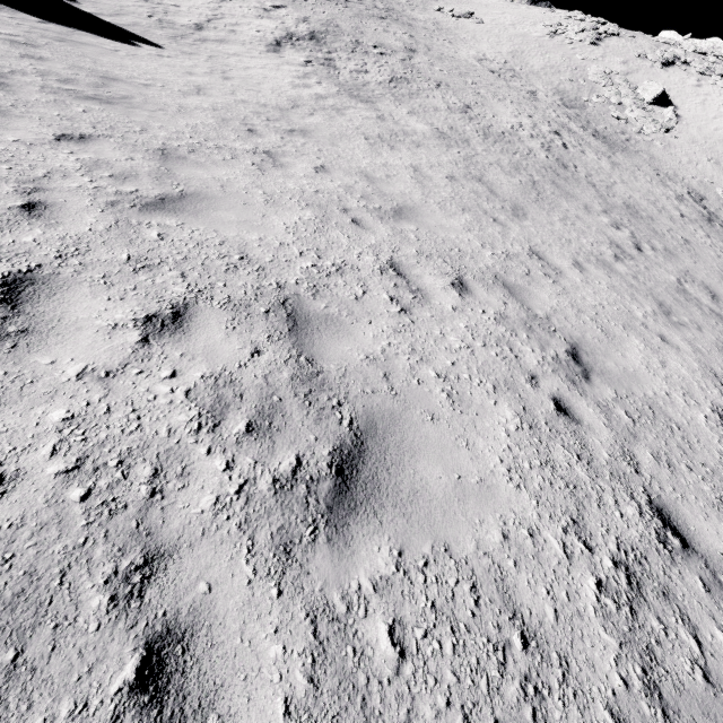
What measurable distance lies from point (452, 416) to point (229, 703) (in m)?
2.55

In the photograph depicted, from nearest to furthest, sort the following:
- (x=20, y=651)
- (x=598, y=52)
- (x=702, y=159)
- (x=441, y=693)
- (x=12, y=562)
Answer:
1. (x=20, y=651)
2. (x=12, y=562)
3. (x=441, y=693)
4. (x=702, y=159)
5. (x=598, y=52)

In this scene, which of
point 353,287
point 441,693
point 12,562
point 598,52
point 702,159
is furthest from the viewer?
point 598,52

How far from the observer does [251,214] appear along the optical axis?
5121 millimetres

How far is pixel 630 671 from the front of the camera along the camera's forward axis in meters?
2.27

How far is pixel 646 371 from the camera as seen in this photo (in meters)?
5.57

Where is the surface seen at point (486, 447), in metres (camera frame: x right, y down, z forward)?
(1.13, 0.78, 3.28)

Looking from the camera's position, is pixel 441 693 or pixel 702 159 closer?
pixel 441 693

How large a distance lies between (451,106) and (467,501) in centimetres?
1860

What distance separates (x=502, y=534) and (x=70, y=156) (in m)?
6.46

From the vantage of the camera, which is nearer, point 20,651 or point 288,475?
point 20,651

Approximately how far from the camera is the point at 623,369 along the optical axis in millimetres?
5387

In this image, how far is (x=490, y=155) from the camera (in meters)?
12.9

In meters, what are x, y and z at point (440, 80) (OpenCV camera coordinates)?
(4.12, -14.73, 18.97)

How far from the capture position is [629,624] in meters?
2.50

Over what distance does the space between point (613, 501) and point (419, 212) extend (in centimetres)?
613

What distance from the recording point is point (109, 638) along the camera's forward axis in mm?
1552

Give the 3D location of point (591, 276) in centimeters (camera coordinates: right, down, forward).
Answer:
(491, -182, 772)

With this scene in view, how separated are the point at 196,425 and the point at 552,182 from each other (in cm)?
1454

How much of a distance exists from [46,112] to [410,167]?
7443mm

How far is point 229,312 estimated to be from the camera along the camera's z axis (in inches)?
133

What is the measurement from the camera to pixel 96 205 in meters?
3.97

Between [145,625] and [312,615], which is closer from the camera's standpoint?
[145,625]
